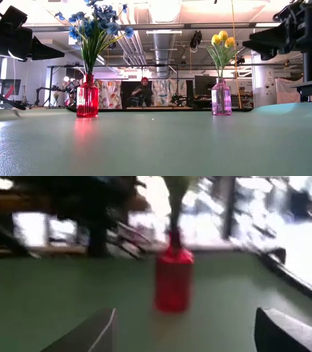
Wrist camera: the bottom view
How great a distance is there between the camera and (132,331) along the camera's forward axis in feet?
1.603

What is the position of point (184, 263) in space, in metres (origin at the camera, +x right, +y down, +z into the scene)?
(0.043, -0.001, 0.542)

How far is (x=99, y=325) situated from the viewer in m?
0.090

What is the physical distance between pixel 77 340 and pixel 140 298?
514 mm

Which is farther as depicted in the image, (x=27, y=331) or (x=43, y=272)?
(x=43, y=272)

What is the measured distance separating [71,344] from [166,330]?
42.1 cm

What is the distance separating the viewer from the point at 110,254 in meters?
0.783

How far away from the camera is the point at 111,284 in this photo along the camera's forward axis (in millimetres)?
648

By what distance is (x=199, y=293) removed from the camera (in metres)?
0.620

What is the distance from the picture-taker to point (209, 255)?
0.819 m

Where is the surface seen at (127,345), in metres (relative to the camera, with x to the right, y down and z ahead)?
(-0.035, 0.104, 0.452)

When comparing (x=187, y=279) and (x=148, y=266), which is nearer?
(x=187, y=279)

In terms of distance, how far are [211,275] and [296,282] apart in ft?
0.522

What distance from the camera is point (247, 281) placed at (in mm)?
676

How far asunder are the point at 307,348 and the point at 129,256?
712 mm

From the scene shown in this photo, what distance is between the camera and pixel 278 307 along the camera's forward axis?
56.9 cm

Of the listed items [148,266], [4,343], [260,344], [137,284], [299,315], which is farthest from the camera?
[148,266]

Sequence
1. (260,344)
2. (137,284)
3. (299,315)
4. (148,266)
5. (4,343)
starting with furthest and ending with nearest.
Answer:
(148,266) → (137,284) → (299,315) → (4,343) → (260,344)

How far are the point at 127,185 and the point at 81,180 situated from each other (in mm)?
77

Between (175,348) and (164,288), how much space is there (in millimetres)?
124

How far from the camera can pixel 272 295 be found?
0.614 metres

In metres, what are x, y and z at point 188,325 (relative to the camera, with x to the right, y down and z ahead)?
(0.047, 0.087, 0.509)

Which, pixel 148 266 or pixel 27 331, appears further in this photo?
pixel 148 266
